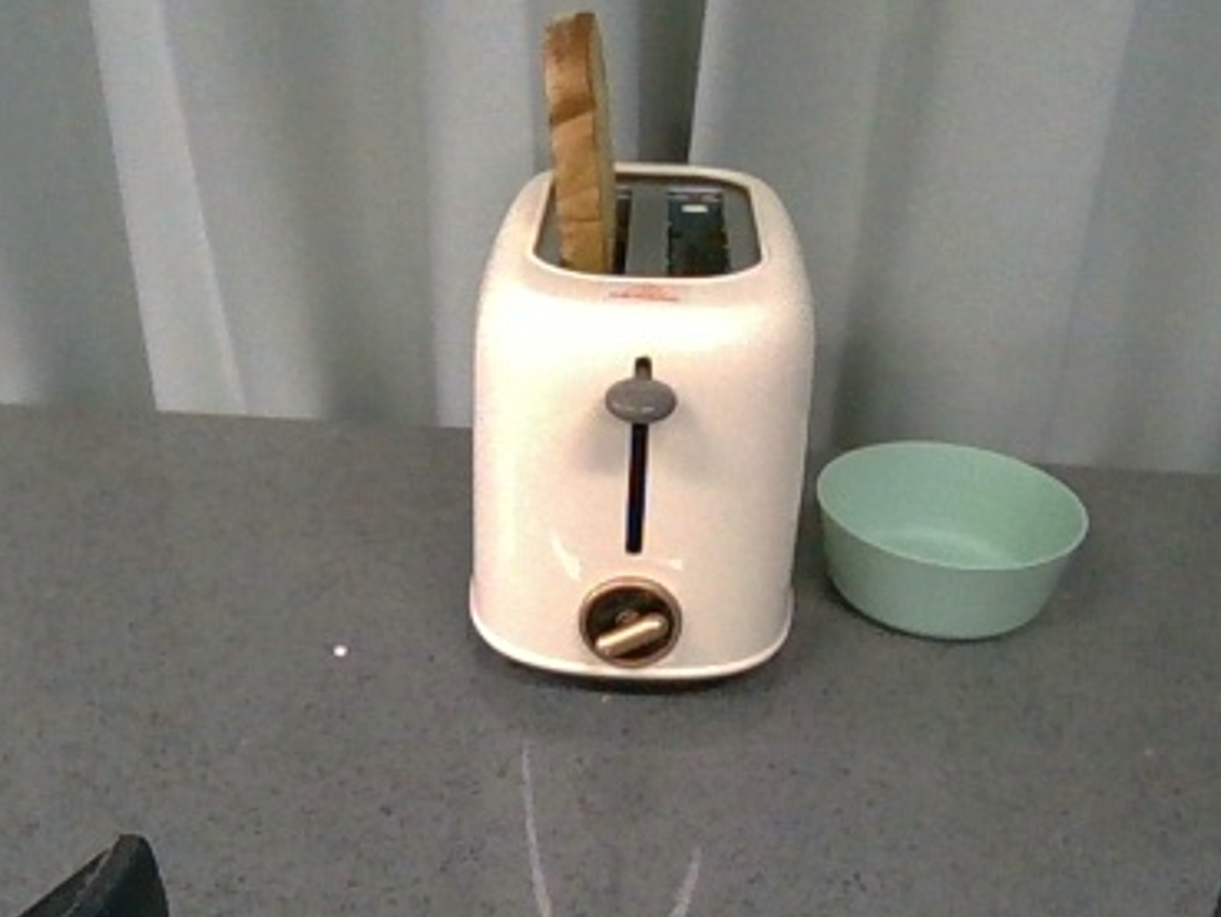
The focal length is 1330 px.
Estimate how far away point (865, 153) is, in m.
0.675
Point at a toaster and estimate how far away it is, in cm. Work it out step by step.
Pixel: (640, 388)
Opposite edges: (476, 414), (806, 429)
Span in the image = √((806 - 476)² + (429 - 414)²) = 330 px
Real span ≈ 12.2 cm
Distance = focal length · real span / span in the image = 1330 · 12.2 / 330 = 49.2 cm
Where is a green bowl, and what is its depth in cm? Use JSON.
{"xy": [918, 521], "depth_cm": 65.7}
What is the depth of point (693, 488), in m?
0.479
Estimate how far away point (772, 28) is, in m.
0.623
